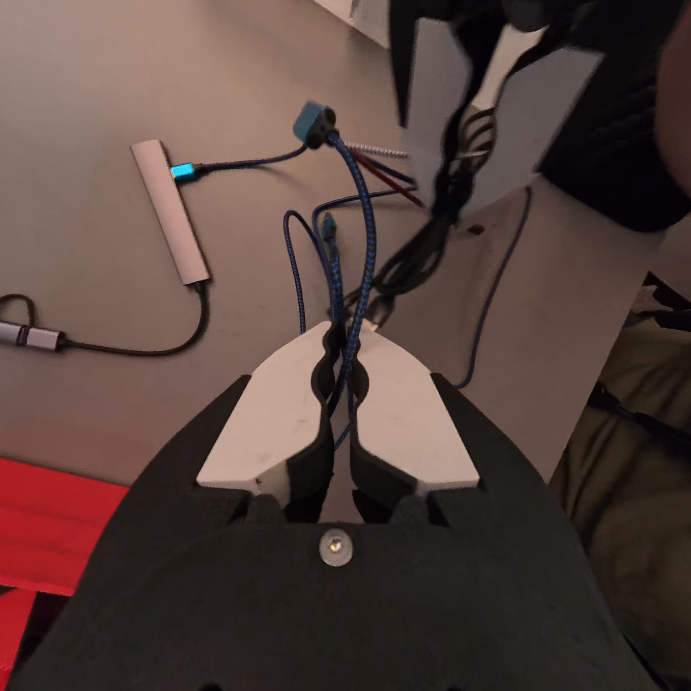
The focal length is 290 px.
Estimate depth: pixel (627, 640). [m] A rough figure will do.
0.28 meters
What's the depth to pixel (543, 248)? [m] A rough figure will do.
0.27 meters
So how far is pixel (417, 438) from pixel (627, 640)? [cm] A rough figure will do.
42 centimeters
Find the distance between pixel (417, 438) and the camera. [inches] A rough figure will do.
3 inches
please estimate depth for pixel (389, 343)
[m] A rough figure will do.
0.11 meters
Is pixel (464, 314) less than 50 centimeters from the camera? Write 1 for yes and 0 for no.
1
